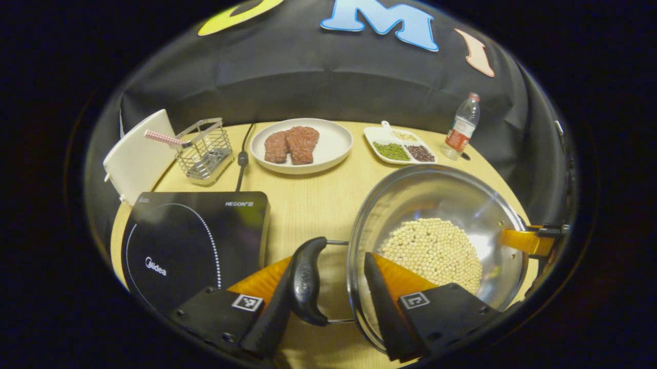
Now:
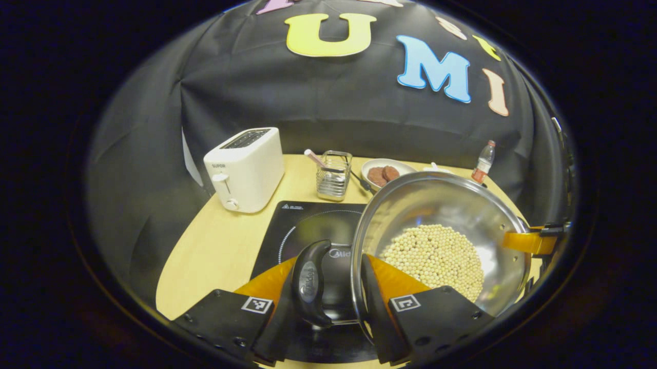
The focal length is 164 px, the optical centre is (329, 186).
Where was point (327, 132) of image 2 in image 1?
[232, 99]
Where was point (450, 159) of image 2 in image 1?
[412, 118]
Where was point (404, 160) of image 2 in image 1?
[339, 120]
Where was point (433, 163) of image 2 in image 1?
[385, 122]
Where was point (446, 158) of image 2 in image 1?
[406, 117]
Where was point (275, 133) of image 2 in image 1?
[157, 114]
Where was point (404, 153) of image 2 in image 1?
[340, 111]
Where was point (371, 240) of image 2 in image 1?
moved
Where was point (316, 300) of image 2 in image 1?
on the gripper
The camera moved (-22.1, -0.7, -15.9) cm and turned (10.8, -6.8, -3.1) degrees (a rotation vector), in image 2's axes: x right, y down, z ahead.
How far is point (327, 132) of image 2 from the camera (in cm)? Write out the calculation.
Match in image 1: (232, 99)
Lens distortion: too large to triangulate
Depth by eye ≈ 58.1 cm
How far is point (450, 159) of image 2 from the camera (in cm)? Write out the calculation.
Match in image 1: (412, 118)
Lens distortion: too large to triangulate
Depth by eye ≈ 59.1 cm
